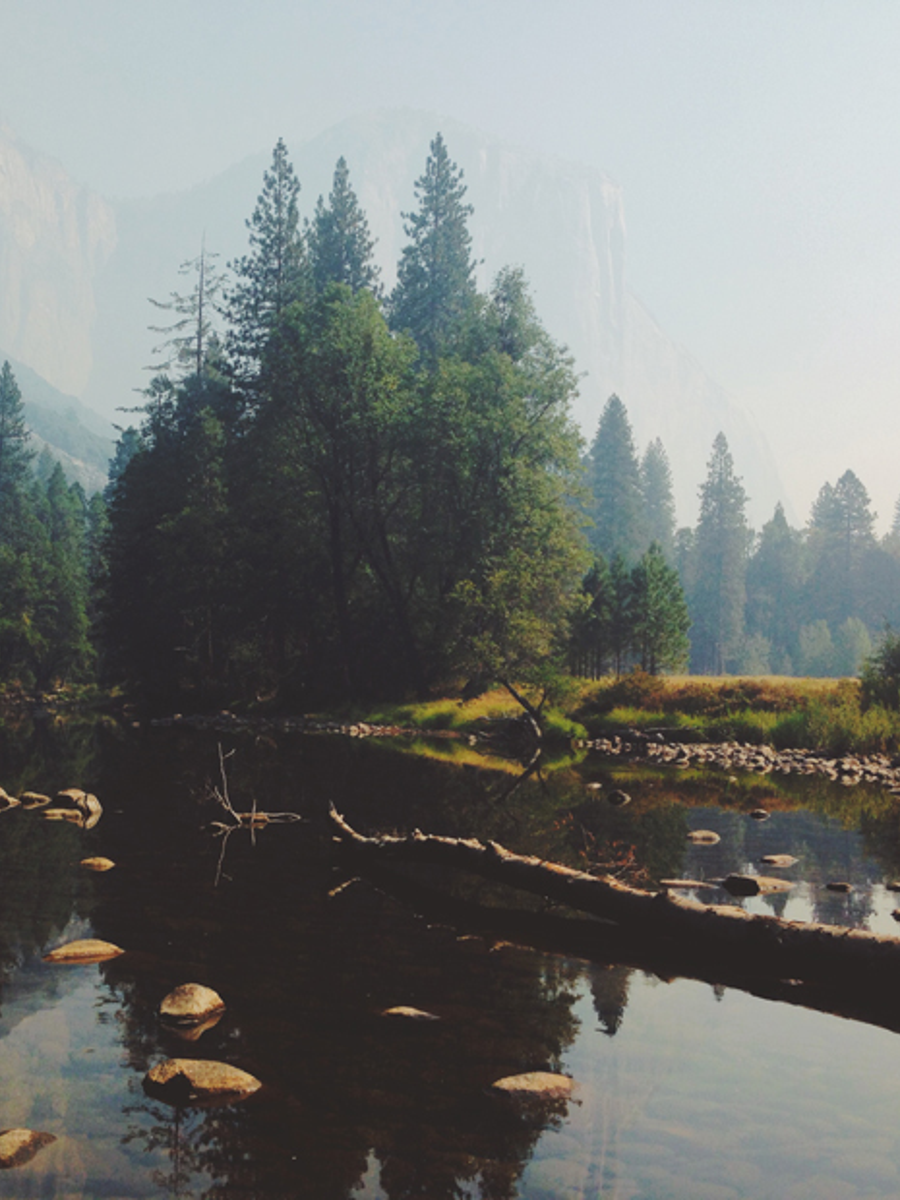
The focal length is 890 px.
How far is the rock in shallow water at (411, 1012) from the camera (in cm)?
603.7
